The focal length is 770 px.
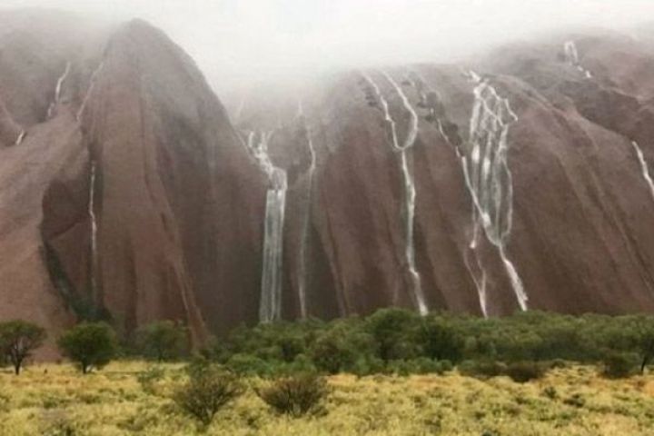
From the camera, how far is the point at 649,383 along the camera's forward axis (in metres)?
47.6

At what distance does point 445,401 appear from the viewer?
3291 cm

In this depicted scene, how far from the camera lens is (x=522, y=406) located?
31.6 metres

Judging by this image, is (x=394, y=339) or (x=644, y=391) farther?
(x=394, y=339)

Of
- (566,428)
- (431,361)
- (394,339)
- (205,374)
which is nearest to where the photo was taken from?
(566,428)

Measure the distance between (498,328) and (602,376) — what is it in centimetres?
2328

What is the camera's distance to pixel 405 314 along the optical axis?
75188mm

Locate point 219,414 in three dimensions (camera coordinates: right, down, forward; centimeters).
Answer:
(-369, 675, 2634)

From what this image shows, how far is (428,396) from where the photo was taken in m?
34.9

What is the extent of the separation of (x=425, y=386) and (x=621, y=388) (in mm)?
12774

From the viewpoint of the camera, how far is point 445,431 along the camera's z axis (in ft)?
79.4

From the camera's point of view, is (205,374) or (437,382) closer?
(205,374)

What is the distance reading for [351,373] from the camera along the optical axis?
2116 inches

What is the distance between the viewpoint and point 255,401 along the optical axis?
30641mm

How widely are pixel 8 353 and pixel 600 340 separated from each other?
52632 mm

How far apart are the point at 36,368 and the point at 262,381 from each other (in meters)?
32.7

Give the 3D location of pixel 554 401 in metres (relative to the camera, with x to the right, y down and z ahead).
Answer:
(10.12, 8.14, 34.12)

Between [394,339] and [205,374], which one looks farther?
[394,339]

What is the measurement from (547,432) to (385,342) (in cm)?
4881

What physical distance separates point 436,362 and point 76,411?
3632cm

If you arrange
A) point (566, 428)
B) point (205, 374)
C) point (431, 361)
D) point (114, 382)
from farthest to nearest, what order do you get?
1. point (431, 361)
2. point (114, 382)
3. point (205, 374)
4. point (566, 428)

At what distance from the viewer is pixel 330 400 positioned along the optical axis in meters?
32.1

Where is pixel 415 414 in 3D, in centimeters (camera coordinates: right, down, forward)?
(321, 713, 2783)
